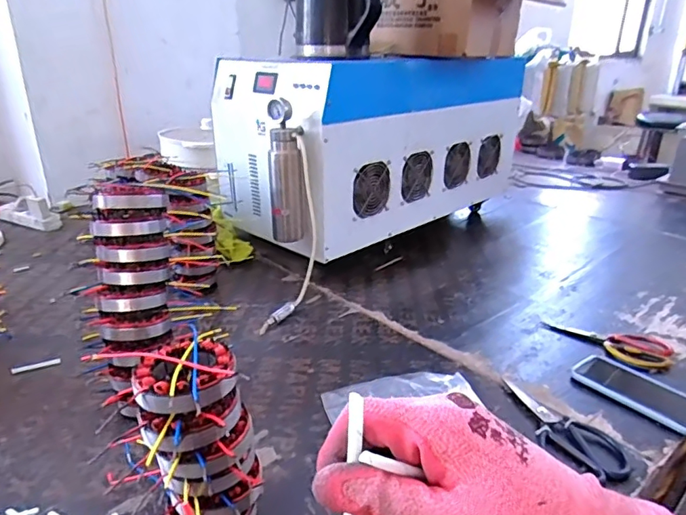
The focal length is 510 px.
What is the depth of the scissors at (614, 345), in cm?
85.8
